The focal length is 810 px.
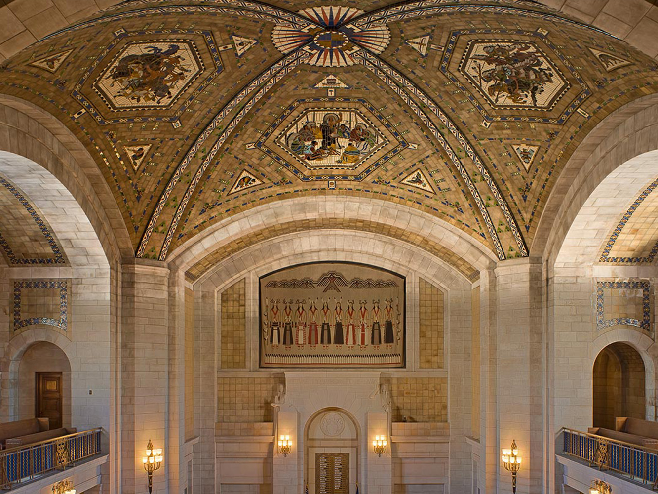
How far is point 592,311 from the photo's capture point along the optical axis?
51.0 feet

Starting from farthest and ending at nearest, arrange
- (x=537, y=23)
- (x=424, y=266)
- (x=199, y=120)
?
(x=424, y=266) → (x=199, y=120) → (x=537, y=23)

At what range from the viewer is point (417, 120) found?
14719mm

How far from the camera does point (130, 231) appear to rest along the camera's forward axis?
15.9m

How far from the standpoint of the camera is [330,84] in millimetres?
14203

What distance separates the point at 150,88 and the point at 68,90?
56.3 inches

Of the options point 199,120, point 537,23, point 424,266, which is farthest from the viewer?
point 424,266

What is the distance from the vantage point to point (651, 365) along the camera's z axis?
615 inches

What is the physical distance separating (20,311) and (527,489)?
1040cm

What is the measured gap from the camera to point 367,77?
14.0m

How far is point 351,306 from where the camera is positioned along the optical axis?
20.6 meters

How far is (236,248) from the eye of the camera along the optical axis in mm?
19479

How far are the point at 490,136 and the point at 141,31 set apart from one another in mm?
6378

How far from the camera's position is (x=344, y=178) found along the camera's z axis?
54.3ft

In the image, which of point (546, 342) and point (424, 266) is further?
point (424, 266)

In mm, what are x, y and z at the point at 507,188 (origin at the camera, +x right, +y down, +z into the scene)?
(3395, -1102, 15461)

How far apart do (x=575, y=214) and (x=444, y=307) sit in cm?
658

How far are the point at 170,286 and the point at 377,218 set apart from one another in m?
4.67

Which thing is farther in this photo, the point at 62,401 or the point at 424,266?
the point at 424,266

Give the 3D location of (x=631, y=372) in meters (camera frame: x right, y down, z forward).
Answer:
(6.17, 2.56, 16.61)

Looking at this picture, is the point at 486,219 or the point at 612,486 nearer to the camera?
the point at 612,486

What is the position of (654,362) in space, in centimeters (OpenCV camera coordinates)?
(624, 222, 1560)

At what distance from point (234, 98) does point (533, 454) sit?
882cm
